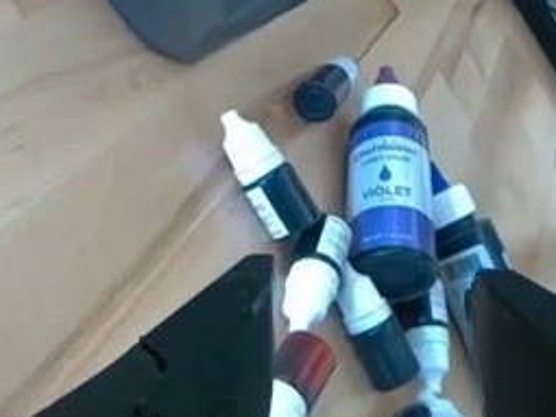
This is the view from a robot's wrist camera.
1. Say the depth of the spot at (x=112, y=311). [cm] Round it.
~19 cm
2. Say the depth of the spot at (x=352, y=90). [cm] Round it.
~33 cm
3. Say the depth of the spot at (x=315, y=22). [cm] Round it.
~33 cm
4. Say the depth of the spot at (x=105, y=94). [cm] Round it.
~21 cm
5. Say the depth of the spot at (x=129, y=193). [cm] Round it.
~21 cm
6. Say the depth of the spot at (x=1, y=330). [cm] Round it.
~16 cm
